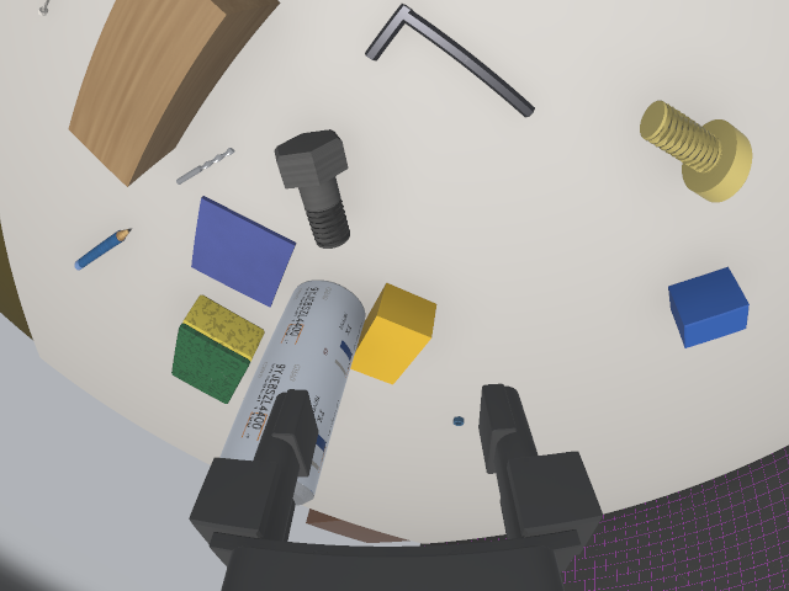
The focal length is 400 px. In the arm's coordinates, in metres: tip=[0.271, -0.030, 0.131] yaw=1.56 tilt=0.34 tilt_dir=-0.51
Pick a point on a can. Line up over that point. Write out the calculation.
Can: at (302, 362)
Where the gripper would land: (428, 245)
Offset right in the picture: about -0.060 m
Offset up in the picture: about -0.031 m
Picture right, in the arm's axes = (cos(yaw), sin(yaw)) = (cos(1.56), sin(1.56)) = (0.011, 1.000)
Picture up, in the arm's axes = (-sin(yaw), cos(yaw)) = (-1.000, 0.011)
Move = offset right * picture right + offset up * picture up = -0.060 * (0.011, 1.000) + (-0.031) * (-1.000, 0.011) = (0.030, -0.060) m
New position = tip + move = (0.271, -0.030) + (0.030, -0.060) = (0.301, -0.090) m
Length of the move = sqrt(0.030^2 + (-0.060)^2) = 0.067 m
Lined up already (within 0.02 m)? 0.067 >= 0.02, so no
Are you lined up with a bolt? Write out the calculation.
Bolt: at (310, 171)
Where the gripper would land: (428, 245)
Offset right in the picture: about -0.048 m
Offset up in the picture: about 0.061 m
Picture right, in the arm's axes = (cos(yaw), sin(yaw)) = (cos(1.56), sin(1.56)) = (0.011, 1.000)
Picture up, in the arm's axes = (-sin(yaw), cos(yaw)) = (-1.000, 0.011)
Move = offset right * picture right + offset up * picture up = -0.048 * (0.011, 1.000) + 0.061 * (-1.000, 0.011) = (-0.062, -0.047) m
New position = tip + move = (0.271, -0.030) + (-0.062, -0.047) = (0.209, -0.077) m
Length of the move = sqrt((-0.062)^2 + (-0.047)^2) = 0.078 m
Lined up (within 0.02 m)? 0.078 >= 0.02, so no
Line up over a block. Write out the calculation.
Block: at (393, 334)
Where the gripper would land: (428, 245)
Offset right in the picture: about -0.018 m
Offset up in the picture: about -0.046 m
Picture right, in the arm's axes = (cos(yaw), sin(yaw)) = (cos(1.56), sin(1.56)) = (0.011, 1.000)
Picture up, in the arm's axes = (-sin(yaw), cos(yaw)) = (-1.000, 0.011)
Move = offset right * picture right + offset up * picture up = -0.018 * (0.011, 1.000) + (-0.046) * (-1.000, 0.011) = (0.046, -0.019) m
New position = tip + move = (0.271, -0.030) + (0.046, -0.019) = (0.317, -0.049) m
Length of the move = sqrt(0.046^2 + (-0.019)^2) = 0.050 m
Lined up already (within 0.02 m)? 0.050 >= 0.02, so no
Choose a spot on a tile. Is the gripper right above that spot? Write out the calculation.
Tile: at (239, 251)
Where the gripper would land: (428, 245)
Offset right in the picture: about -0.125 m
Offset up in the picture: about -0.009 m
Picture right, in the arm's axes = (cos(yaw), sin(yaw)) = (cos(1.56), sin(1.56)) = (0.011, 1.000)
Picture up, in the arm's axes = (-sin(yaw), cos(yaw)) = (-1.000, 0.011)
Move = offset right * picture right + offset up * picture up = -0.125 * (0.011, 1.000) + (-0.009) * (-1.000, 0.011) = (0.008, -0.125) m
New position = tip + move = (0.271, -0.030) + (0.008, -0.125) = (0.279, -0.155) m
Length of the move = sqrt(0.008^2 + (-0.125)^2) = 0.125 m
Lined up (within 0.02 m)? 0.125 >= 0.02, so no
